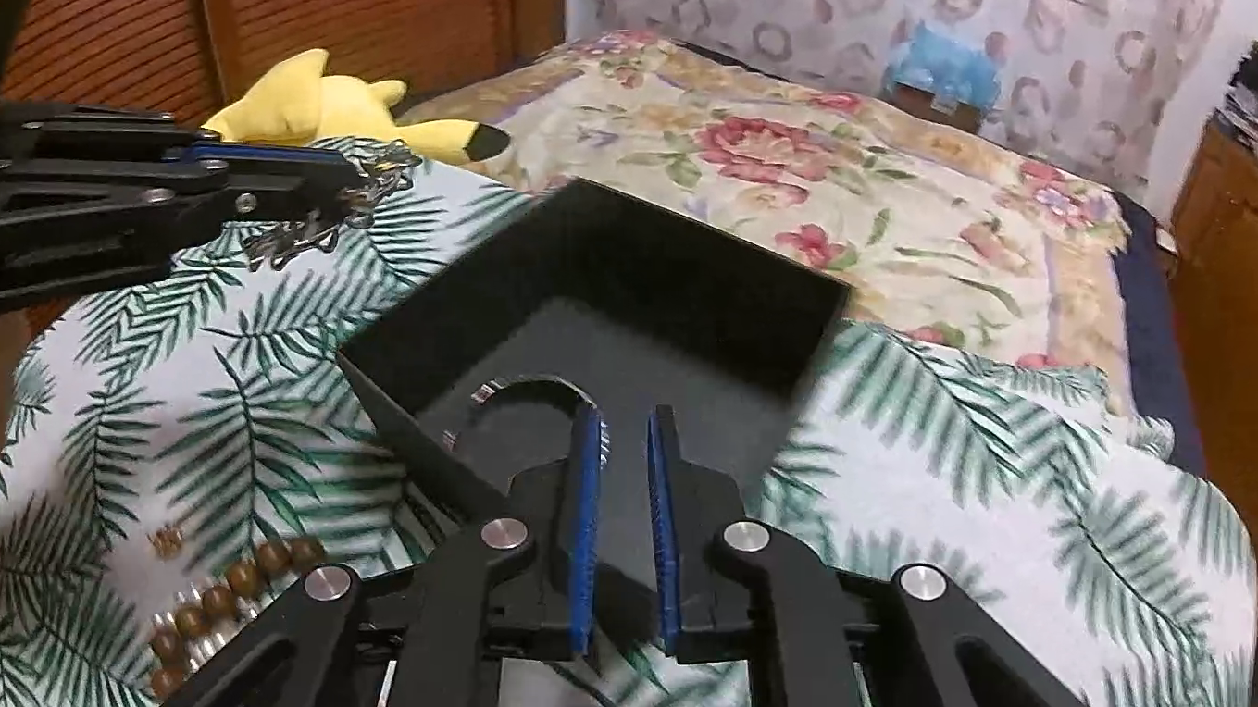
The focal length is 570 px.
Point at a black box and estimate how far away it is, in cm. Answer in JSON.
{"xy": [608, 291], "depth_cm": 25.5}
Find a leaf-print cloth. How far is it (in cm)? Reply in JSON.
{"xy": [197, 401], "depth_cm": 21.4}
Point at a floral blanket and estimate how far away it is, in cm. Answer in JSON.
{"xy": [958, 241], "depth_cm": 80.9}
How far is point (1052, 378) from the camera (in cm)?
45.5
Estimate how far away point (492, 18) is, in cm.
123.2
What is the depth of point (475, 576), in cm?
6.9
